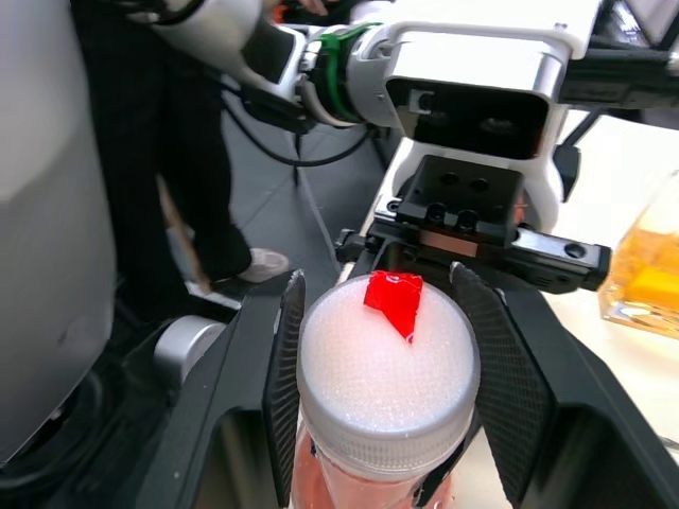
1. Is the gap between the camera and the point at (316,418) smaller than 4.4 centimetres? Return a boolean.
false
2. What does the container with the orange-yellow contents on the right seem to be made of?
Clear glass or plastic
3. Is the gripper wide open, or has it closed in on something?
The gripper is partly closed, with its fingers on either side of an object.
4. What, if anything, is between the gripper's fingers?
A bottle with a white lid and pinkish contents is between the gripper's fingers.
